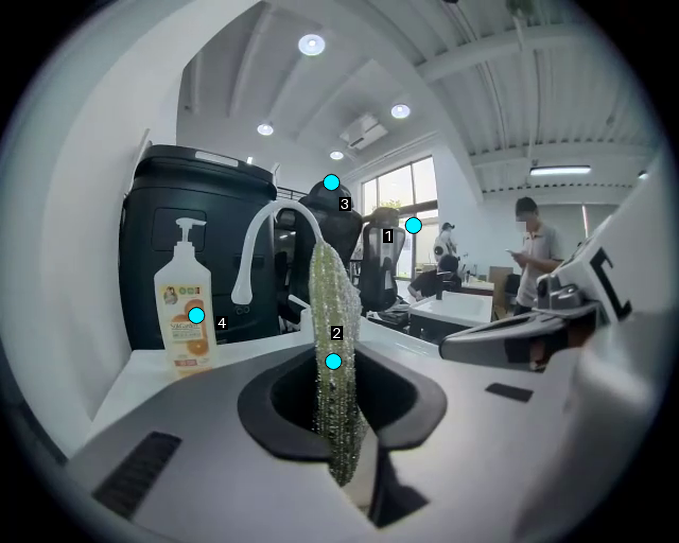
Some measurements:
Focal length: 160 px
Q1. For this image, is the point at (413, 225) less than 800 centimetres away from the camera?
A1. Yes.

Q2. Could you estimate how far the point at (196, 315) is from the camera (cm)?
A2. 21.1

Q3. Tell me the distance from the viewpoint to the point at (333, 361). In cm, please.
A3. 7.7

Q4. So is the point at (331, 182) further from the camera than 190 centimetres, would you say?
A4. No.

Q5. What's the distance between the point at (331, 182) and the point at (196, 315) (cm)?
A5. 83.3

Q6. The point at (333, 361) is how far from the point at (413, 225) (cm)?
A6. 580.2

